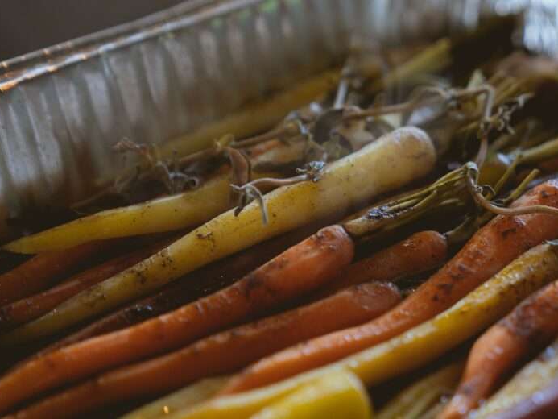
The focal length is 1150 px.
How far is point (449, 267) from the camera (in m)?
0.383
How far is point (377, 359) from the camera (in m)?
0.349
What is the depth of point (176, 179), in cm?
41.7
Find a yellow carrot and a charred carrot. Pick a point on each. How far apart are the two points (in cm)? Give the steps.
Yellow carrot: pixel (250, 226), depth ≈ 39.1 cm
Charred carrot: pixel (460, 266), depth ≈ 38.2 cm
Offset across the image ≈ 7.2 cm
Depth offset = 39.1 - 38.2 = 0.9 cm
Straight-line distance = √(offset across the image² + depth offset²) = √(7.2² + 0.9²) = 7.3 cm
